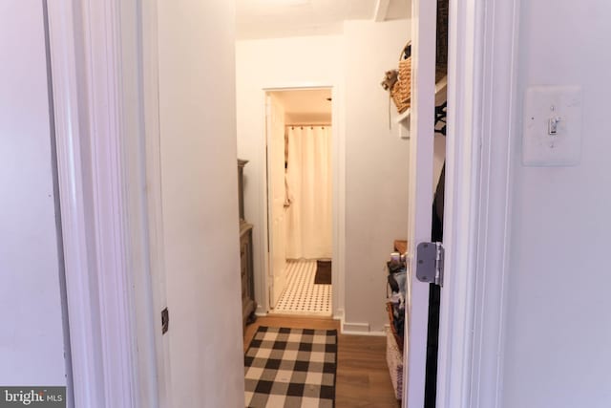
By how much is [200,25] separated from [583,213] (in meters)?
1.16

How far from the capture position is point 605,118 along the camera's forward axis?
0.55 m

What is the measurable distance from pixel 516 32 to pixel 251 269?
8.80 ft

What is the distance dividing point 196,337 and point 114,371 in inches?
16.6

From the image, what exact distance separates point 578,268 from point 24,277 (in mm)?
1020

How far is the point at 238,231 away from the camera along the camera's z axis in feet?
5.04

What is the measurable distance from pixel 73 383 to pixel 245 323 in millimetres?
2195

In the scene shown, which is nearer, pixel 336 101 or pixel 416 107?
pixel 416 107

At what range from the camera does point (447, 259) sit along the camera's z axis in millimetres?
662

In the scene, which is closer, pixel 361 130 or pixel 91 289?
pixel 91 289

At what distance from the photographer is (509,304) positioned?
0.58 meters

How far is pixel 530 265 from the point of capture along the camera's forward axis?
0.57 m

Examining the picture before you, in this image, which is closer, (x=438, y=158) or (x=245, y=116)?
(x=438, y=158)

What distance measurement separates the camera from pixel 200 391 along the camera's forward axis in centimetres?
108

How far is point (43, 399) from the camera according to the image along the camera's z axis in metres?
0.63

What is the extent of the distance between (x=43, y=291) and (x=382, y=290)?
237 cm

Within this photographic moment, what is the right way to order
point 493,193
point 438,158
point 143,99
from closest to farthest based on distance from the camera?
point 493,193, point 143,99, point 438,158

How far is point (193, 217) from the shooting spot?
3.37 ft

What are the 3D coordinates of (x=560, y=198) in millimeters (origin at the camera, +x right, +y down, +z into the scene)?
(450, -10, 562)

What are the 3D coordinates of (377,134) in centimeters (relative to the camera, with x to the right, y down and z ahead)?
(56, -54, 249)

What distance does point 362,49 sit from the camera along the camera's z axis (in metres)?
2.43

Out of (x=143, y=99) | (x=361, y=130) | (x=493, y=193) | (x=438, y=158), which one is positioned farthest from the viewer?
(x=361, y=130)

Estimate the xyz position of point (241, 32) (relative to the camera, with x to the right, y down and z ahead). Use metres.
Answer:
(-0.52, -1.40, 2.59)
